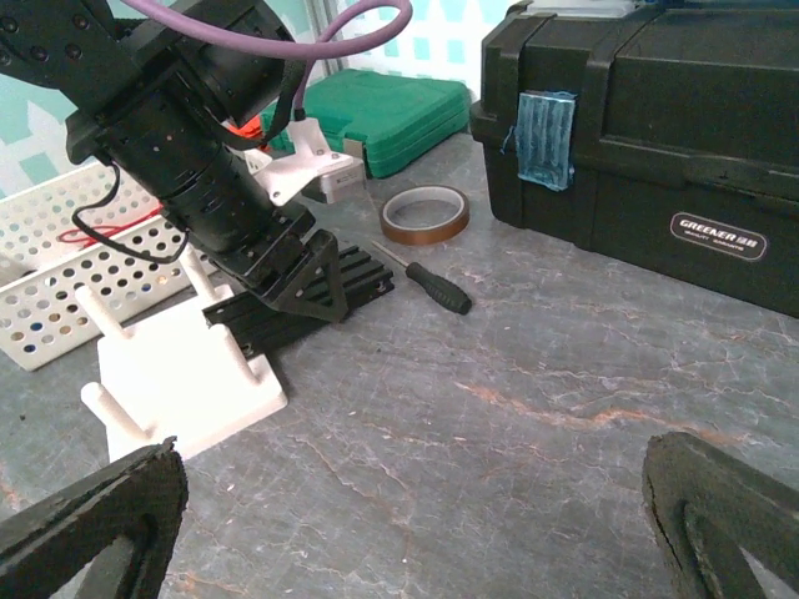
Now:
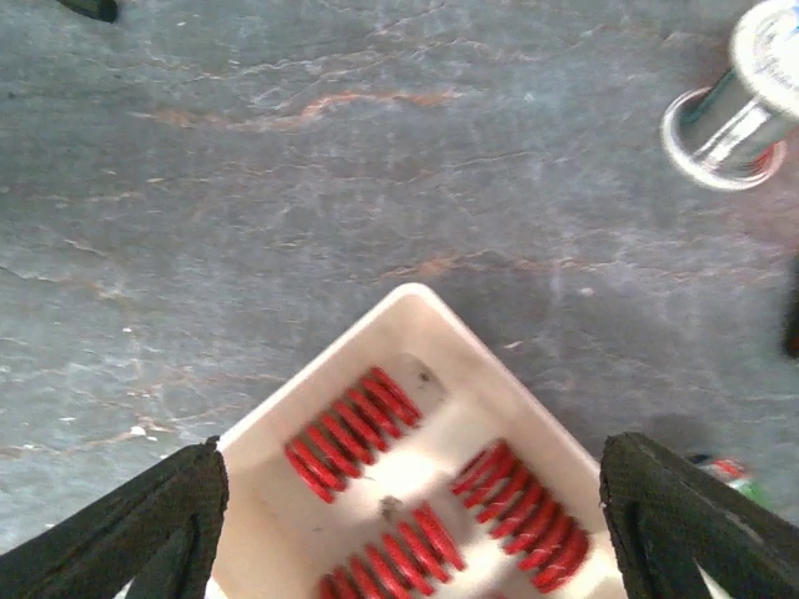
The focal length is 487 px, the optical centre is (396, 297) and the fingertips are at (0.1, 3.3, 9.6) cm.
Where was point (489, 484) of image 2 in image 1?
out of view
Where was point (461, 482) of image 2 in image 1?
out of view
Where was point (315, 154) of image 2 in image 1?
[600, 457]
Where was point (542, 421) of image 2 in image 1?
out of view
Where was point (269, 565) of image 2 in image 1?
out of view
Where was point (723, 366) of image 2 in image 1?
out of view
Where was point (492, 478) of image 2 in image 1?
out of view
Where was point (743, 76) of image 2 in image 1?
out of view
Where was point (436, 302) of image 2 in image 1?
out of view
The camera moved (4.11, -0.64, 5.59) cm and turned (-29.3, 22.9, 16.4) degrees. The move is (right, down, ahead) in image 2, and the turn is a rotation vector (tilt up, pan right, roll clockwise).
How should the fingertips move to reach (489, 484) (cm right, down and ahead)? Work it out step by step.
In image 1: out of view, so can't triangulate
Depth by eye ≈ 19.0 cm
Right of the camera = (x − centre x) × depth ÷ focal length = (489 − 396) × 19.0 ÷ 487 = 3.6 cm
Down from the camera = (y − centre y) × depth ÷ focal length = (484 − 297) × 19.0 ÷ 487 = 7.3 cm
Offset = (right, down, depth) − fingertips = (3.6, 7.3, 19.0) − (0.1, 3.3, 9.6) = (3.5, 4.0, 9.4) cm
Would the fingertips close on that exact spot? no
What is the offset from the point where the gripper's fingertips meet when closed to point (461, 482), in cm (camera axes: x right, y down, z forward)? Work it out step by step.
In image 1: out of view, so can't triangulate
Depth by eye ≈ 19.6 cm
Right of the camera = (x − centre x) × depth ÷ focal length = (461 − 396) × 19.6 ÷ 487 = 2.6 cm
Down from the camera = (y − centre y) × depth ÷ focal length = (482 − 297) × 19.6 ÷ 487 = 7.4 cm
Offset = (right, down, depth) − fingertips = (2.6, 7.4, 19.6) − (0.1, 3.3, 9.6) = (2.5, 4.1, 10.0) cm
Would the fingertips close on that exact spot? no
